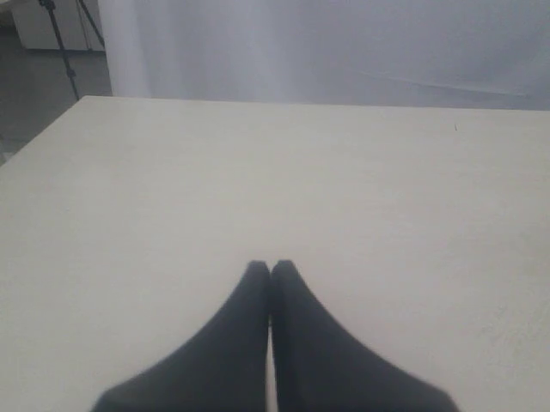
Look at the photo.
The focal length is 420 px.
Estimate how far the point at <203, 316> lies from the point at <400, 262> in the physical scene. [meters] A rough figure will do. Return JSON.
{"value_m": 0.17}
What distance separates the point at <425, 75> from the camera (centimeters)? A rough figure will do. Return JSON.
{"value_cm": 96}
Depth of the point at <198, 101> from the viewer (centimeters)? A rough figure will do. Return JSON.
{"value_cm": 68}
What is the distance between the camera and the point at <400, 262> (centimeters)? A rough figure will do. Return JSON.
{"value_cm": 37}
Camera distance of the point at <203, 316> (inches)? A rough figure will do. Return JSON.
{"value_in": 13}
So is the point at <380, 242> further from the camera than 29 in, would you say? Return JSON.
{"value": false}
